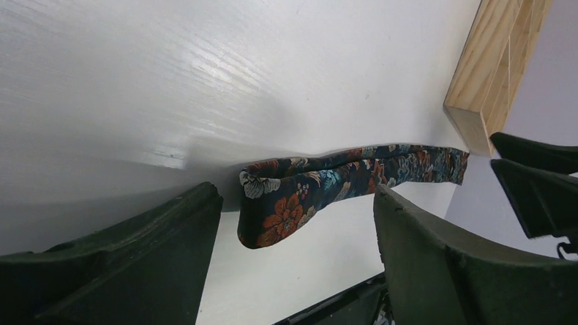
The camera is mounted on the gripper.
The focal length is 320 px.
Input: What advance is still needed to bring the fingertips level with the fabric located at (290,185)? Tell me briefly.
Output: 10 millimeters more.
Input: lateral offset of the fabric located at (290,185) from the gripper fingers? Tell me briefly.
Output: Estimate: 3 millimeters left.
